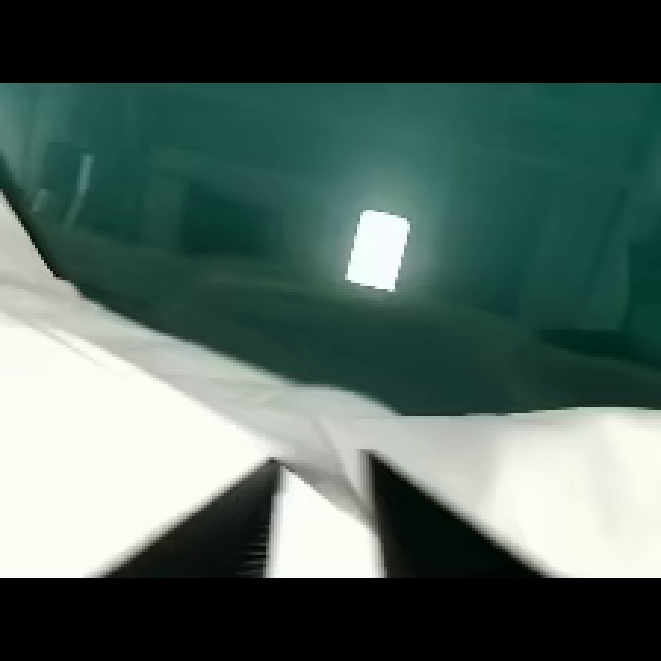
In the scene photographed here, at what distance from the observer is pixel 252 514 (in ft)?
0.42

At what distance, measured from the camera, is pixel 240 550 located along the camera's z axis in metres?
0.11

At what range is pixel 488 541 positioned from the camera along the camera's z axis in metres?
0.12

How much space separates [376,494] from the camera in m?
0.15

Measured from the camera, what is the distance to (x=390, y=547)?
14.0cm

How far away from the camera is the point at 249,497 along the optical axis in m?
0.14

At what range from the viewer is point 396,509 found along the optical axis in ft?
0.45

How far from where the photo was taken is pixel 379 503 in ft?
0.49

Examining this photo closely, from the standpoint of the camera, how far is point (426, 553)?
0.379 ft
